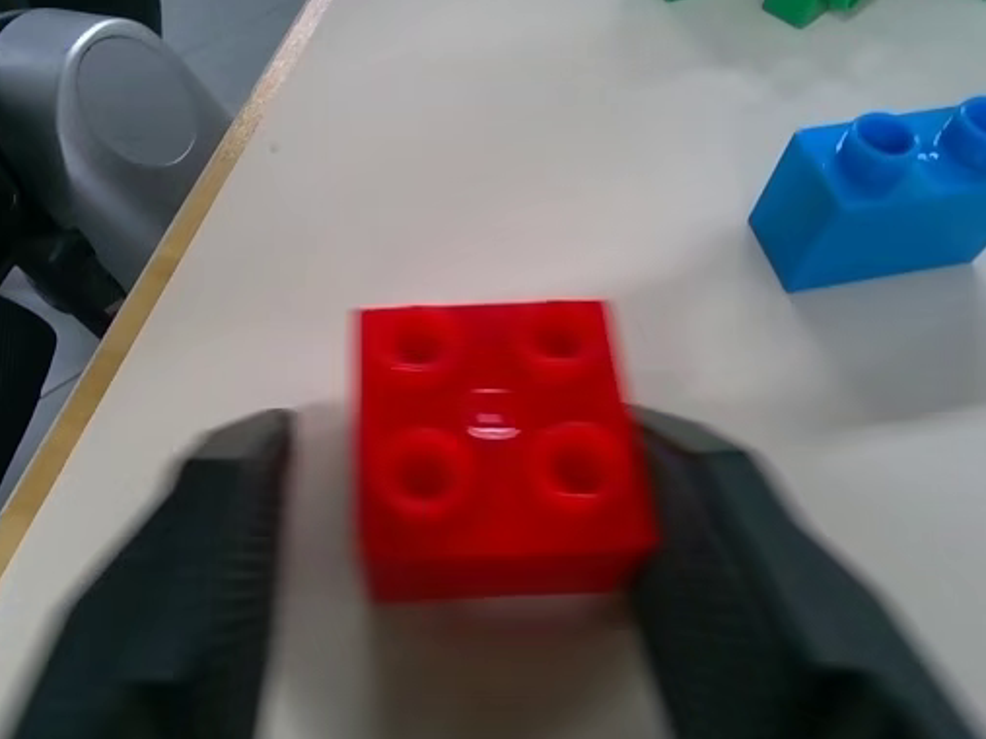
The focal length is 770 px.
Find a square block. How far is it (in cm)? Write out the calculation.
Location: (502, 459)
Opposite edges: (359, 456), (640, 443)
Apparent size = sqrt((640 - 359)**2 + (456 - 443)**2) = 281 px
True size ~ 3.1 cm
Distance from the camera = focal length * true size / apparent size = 770 * 3.1 / 281 = 8.5 cm
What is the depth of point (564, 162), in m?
0.131
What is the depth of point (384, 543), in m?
0.077
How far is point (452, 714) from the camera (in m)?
0.088
